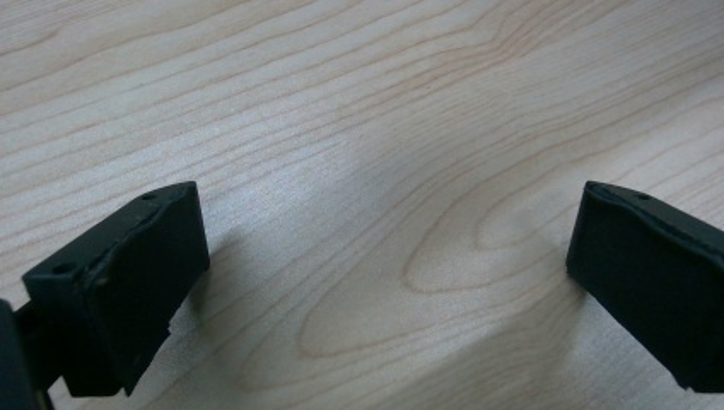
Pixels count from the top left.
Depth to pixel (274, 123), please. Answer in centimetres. 10.6 centimetres
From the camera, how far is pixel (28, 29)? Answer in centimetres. 11.7 centimetres
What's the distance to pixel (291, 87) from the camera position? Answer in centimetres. 11.1 centimetres
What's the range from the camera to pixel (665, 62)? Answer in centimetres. 12.0 centimetres
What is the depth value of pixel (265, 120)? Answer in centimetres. 10.7 centimetres
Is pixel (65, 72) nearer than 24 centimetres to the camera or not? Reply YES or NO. YES
